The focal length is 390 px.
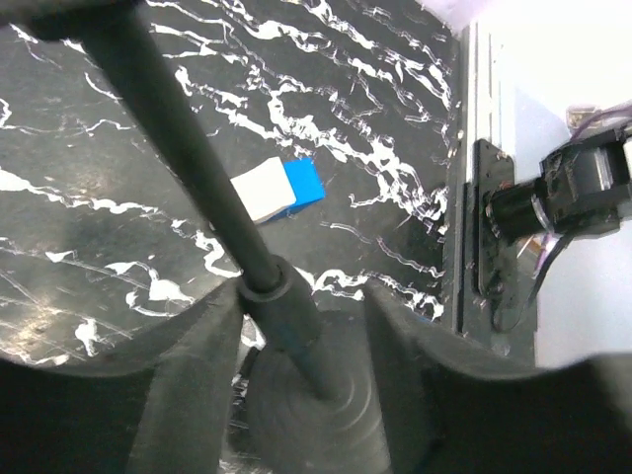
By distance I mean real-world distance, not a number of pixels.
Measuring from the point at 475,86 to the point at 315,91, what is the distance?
10.92 inches

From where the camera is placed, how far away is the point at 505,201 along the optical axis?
41.9cm

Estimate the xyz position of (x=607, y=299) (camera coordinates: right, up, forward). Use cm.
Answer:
(44.0, -8.7, 56.2)

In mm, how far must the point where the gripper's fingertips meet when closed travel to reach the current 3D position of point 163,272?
136

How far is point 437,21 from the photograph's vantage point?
495 mm

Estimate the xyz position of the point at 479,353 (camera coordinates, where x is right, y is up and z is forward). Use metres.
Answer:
(0.035, -0.023, 0.079)

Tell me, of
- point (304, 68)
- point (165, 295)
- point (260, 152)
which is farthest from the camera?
point (304, 68)

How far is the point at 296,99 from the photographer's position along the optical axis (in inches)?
13.43

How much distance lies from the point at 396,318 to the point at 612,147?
342 mm

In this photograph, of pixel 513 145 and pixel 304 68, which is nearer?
pixel 304 68

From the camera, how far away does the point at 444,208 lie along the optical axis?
414 millimetres

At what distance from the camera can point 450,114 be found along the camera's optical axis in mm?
465

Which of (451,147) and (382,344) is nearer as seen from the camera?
(382,344)

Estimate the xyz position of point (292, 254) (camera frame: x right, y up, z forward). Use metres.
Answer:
(-0.012, -0.011, 0.303)

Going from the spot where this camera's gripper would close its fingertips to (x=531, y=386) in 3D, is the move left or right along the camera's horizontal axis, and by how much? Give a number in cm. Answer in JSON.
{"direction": "right", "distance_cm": 2.6}

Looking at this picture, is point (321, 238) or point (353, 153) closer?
point (321, 238)

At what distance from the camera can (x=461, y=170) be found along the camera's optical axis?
1.495 ft

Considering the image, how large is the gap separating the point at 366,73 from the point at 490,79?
9.46 inches

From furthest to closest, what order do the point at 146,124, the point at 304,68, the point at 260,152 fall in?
1. the point at 304,68
2. the point at 260,152
3. the point at 146,124

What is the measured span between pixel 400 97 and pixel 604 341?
1.448 ft

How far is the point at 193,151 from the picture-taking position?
0.08m

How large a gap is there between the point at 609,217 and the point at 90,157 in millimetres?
414

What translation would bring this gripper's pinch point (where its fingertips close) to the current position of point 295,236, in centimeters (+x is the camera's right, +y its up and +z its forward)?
(-0.8, 2.1, 15.9)

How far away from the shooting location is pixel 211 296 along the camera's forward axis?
0.390 ft

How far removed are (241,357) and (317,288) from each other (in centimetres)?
8.0

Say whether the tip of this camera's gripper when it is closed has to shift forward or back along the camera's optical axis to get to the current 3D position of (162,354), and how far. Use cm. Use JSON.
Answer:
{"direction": "back", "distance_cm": 7.4}

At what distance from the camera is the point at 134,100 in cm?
6.8
